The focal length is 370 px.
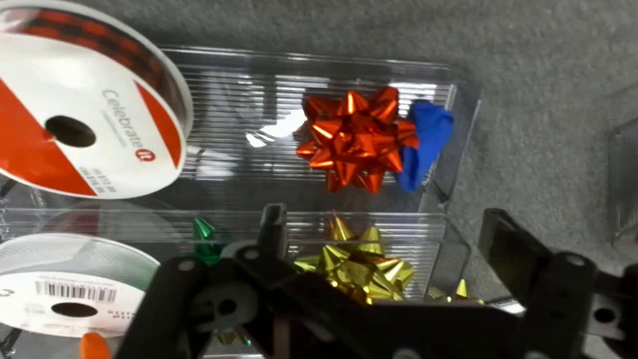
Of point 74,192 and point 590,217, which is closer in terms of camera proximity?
point 74,192

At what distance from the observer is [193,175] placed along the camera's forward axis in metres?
0.229

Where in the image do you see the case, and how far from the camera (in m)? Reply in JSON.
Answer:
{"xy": [299, 56], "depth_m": 0.202}

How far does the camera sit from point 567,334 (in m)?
0.075

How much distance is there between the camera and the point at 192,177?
0.230 metres

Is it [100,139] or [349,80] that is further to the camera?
[349,80]

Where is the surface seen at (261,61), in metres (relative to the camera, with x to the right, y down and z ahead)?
(-0.031, -0.066, 0.201)

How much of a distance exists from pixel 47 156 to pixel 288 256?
128mm

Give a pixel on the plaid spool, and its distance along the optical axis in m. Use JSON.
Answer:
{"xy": [99, 99], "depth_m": 0.149}

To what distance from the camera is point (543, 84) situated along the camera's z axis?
0.755ft

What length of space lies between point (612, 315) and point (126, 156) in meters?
0.201

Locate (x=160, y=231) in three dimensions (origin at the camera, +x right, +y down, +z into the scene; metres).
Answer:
(-0.083, 0.026, 0.192)

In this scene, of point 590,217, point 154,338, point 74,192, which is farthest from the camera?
point 590,217

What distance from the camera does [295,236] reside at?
0.696 ft

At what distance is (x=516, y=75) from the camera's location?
0.739 ft

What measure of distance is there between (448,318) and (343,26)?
0.161 meters

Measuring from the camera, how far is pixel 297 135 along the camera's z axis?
0.737 feet

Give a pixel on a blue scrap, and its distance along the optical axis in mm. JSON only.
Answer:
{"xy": [428, 140], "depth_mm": 219}

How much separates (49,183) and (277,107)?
0.410 ft

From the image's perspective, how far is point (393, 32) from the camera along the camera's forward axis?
0.667 feet
